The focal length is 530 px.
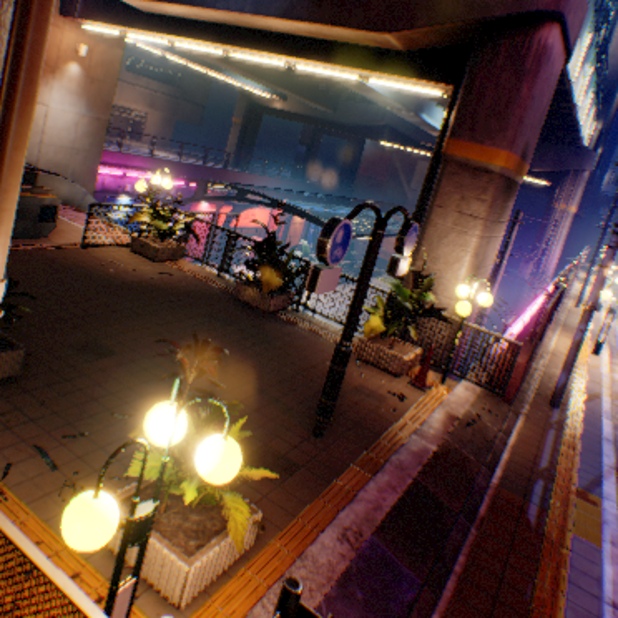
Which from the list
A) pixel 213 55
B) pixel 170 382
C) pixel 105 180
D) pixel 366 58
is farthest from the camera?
pixel 213 55

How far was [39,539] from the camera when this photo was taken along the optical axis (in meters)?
4.90

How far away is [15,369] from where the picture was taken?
6904 mm

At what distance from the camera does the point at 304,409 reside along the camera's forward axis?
8.56 meters

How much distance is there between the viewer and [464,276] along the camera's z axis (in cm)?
1213

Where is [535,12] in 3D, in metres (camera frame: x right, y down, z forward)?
(4.52, -5.95, 10.02)

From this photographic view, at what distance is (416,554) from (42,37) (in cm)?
611

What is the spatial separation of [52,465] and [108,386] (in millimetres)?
1847

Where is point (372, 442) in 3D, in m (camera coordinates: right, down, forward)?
(0.92, 1.89, 8.22)

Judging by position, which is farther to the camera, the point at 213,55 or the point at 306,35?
the point at 213,55

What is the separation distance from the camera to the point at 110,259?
1288 centimetres

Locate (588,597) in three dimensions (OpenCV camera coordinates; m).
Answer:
(3.17, 3.20, 6.73)

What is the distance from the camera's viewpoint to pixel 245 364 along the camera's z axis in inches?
373

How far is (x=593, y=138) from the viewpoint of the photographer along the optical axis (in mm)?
37581

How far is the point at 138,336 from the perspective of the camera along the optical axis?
9.30 metres

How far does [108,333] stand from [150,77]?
2095 inches

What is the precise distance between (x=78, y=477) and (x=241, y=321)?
19.6 feet

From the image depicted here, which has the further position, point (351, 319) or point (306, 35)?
point (306, 35)

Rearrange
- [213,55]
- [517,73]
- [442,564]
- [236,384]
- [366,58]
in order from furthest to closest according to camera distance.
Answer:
[213,55] → [366,58] → [517,73] → [236,384] → [442,564]

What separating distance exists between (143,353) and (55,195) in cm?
669

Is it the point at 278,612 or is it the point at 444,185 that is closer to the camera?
the point at 278,612

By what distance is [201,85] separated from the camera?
5955cm

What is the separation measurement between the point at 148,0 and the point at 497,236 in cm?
1201
